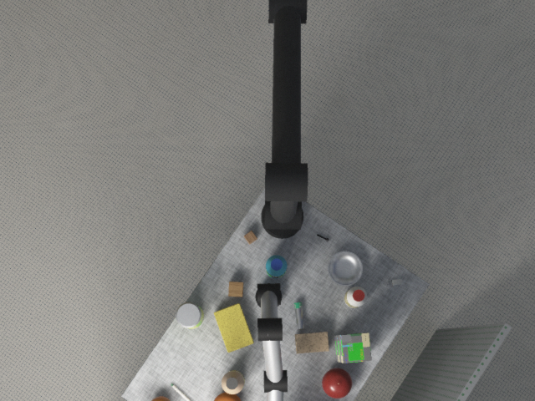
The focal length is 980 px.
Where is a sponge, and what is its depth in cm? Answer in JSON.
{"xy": [233, 327], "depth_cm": 256.6}
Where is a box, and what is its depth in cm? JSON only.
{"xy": [353, 347], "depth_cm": 238.2}
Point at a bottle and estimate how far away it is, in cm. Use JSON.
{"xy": [276, 266], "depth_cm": 250.2}
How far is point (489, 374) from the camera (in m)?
3.489
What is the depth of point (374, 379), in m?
3.485
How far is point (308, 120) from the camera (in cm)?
362.4
